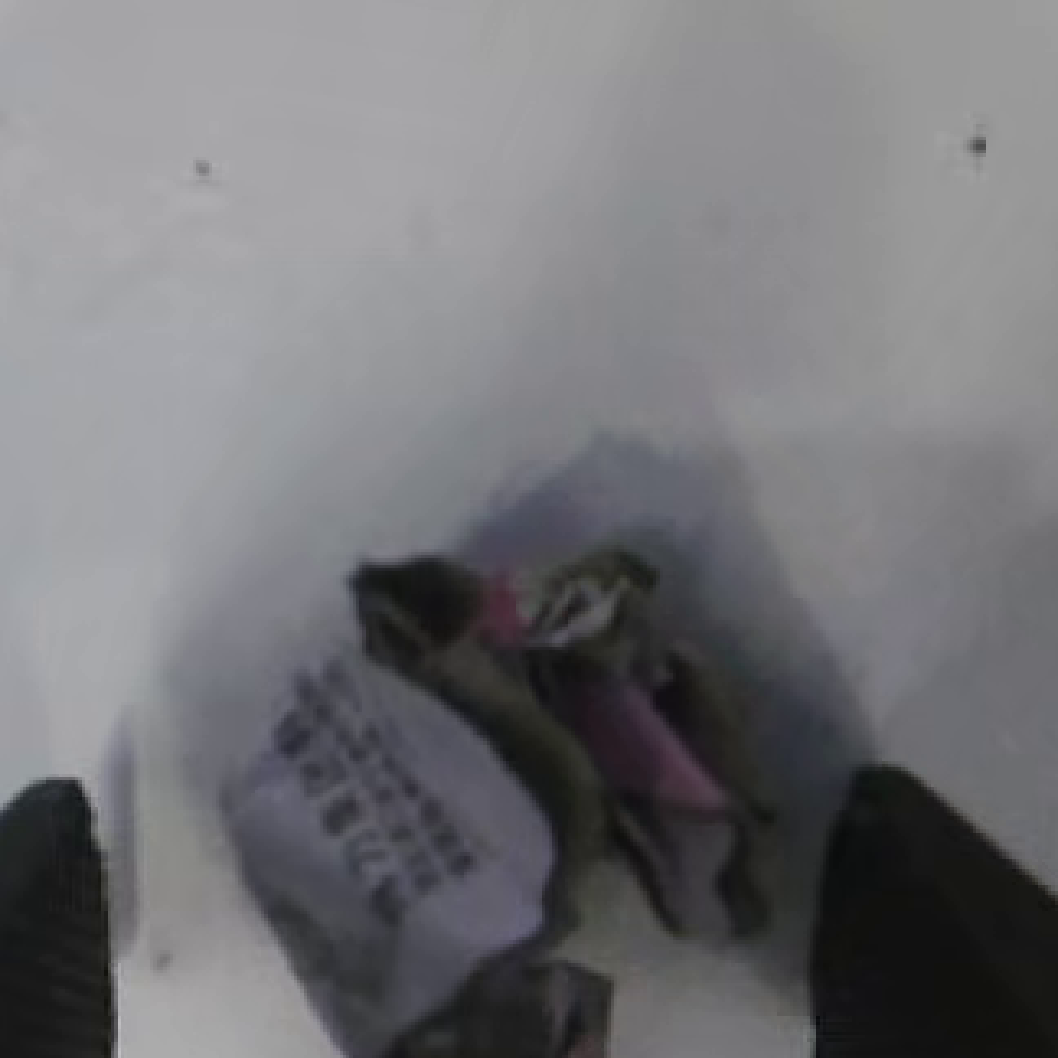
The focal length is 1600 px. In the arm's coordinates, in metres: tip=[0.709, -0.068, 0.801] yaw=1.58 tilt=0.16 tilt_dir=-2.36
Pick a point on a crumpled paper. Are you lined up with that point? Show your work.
Crumpled paper: pixel (468, 844)
Spot straight below the gripper: (454, 818)
Gap right in the picture ≈ 0.003 m
Gap up in the picture ≈ 0.010 m
Picture right, in the arm's axes = (cos(yaw), sin(yaw)) = (cos(1.58), sin(1.58)) = (-0.009, 1.000)
Picture up, in the arm's axes = (-sin(yaw), cos(yaw)) = (-1.000, -0.009)
Move = gap right * picture right + gap up * picture up = 0.003 * (-0.009, 1.000) + 0.010 * (-1.000, -0.009) = (-0.010, 0.003) m
Goal = tip + move = (0.709, -0.068) + (-0.010, 0.003) = (0.699, -0.065) m
Length of the move = sqrt((-0.010)^2 + 0.003^2) = 0.010 m
Lined up (within 0.02 m)? 0.010 < 0.02, so yes
